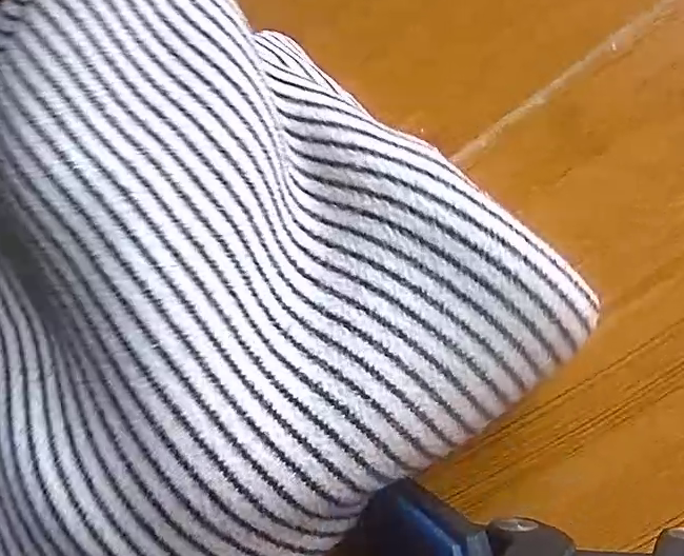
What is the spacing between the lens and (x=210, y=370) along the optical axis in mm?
118

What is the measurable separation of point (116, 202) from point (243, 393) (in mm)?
35

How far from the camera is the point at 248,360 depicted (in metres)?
0.120

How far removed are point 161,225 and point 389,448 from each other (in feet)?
0.162

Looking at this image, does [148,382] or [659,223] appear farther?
[659,223]

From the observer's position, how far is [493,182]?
195 mm

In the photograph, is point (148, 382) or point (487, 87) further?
point (487, 87)

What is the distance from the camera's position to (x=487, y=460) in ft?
0.523

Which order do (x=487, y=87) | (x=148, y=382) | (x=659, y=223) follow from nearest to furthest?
(x=148, y=382) → (x=659, y=223) → (x=487, y=87)

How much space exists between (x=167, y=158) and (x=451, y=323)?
0.166ft

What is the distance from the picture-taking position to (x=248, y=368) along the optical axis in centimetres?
11.9

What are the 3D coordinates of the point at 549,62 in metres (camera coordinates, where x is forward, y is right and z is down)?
(0.203, 0.058, -0.057)

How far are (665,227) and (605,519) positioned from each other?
6.3 centimetres

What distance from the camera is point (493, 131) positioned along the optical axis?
20.3 centimetres

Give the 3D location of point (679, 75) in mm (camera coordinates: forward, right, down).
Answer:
(176, 85, -48)

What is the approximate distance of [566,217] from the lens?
0.177m

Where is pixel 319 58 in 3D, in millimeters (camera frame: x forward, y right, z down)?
(266, -6, -76)

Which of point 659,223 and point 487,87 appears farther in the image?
point 487,87

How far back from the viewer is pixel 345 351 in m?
0.122

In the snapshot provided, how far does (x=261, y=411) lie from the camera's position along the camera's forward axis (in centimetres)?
11.8

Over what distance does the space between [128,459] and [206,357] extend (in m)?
0.020

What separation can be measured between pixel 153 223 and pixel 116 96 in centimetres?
2.1

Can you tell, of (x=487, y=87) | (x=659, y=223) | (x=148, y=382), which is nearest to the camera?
(x=148, y=382)
